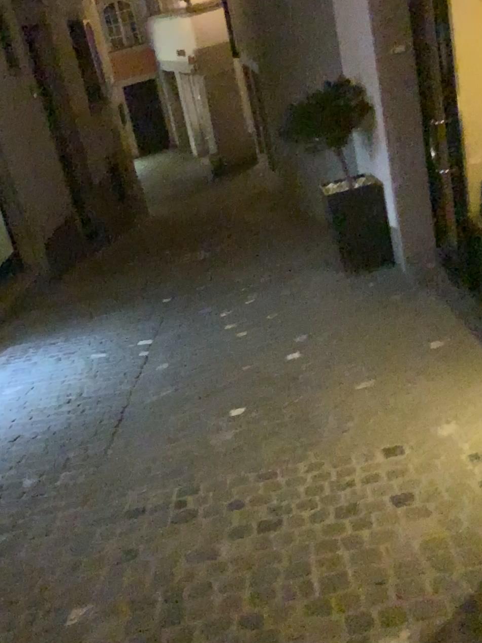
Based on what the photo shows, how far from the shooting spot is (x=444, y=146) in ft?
15.9

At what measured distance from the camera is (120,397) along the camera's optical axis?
4.78 metres

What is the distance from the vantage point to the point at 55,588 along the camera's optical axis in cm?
286

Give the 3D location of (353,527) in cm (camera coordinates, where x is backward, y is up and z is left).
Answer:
(-283, -72, -39)

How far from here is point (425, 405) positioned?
3.73 meters

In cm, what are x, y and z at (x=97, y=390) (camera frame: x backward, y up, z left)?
(-498, -42, 88)

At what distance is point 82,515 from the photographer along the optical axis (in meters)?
3.38

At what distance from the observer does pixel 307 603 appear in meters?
2.47

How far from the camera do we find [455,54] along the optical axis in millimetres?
4599

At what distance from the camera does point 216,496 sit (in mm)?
3298

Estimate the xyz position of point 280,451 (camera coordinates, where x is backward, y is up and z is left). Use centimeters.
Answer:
(-359, -57, -18)

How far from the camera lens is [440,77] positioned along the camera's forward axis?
4.67 metres
